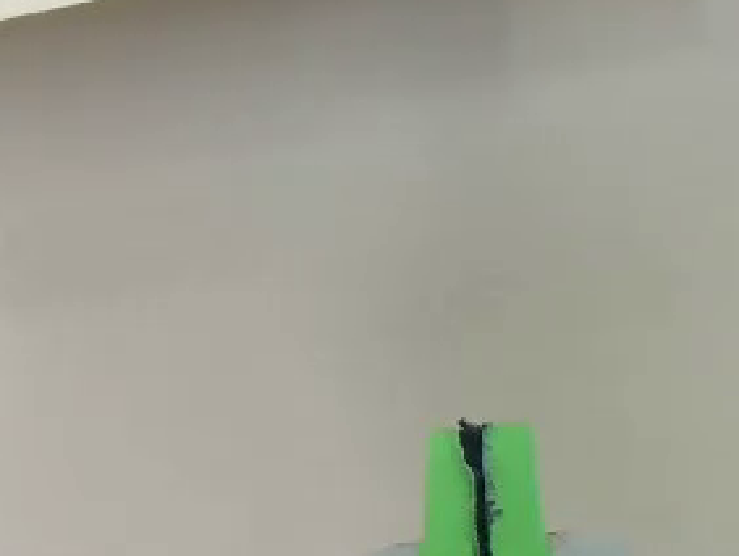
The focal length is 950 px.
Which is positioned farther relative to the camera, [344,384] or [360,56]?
[344,384]

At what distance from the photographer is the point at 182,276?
46.1 centimetres

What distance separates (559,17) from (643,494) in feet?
0.804

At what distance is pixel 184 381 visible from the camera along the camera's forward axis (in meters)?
0.478

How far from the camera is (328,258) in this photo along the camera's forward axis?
1.479 feet

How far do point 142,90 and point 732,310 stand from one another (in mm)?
303

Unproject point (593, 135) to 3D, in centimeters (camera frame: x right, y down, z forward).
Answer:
(10.2, -6.5, 42.1)

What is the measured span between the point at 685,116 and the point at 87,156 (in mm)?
286

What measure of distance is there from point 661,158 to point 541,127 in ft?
0.191

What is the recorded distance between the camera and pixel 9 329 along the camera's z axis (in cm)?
48.1

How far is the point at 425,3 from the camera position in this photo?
0.412 meters

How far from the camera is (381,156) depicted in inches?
17.07

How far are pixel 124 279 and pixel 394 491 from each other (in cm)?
17.5

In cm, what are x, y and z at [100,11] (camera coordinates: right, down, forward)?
(-12.9, -12.5, 42.7)

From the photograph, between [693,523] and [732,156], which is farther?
[693,523]

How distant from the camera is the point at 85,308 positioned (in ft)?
1.549

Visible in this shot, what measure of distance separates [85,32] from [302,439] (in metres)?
0.229

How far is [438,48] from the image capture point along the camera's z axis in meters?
0.417

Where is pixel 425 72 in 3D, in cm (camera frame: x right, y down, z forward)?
(2.5, -9.3, 42.0)

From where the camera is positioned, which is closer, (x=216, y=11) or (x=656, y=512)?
(x=216, y=11)

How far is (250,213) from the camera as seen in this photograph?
1.470ft
